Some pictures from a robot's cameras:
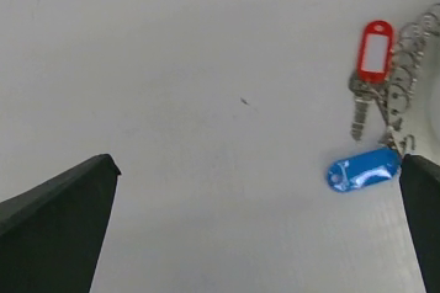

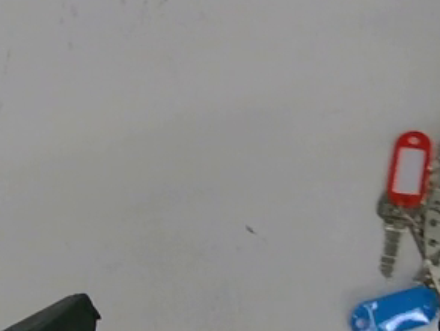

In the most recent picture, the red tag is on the right.
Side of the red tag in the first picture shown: right.
